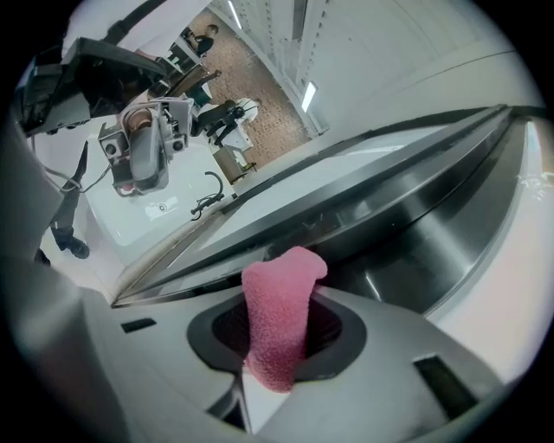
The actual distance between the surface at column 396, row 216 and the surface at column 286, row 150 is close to 386 cm.
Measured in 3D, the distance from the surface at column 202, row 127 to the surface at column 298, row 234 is 211 cm.
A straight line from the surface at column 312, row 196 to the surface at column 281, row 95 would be 426 cm long.
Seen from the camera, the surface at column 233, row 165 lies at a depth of 163 cm.
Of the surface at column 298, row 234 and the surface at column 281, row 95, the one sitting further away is the surface at column 281, row 95.
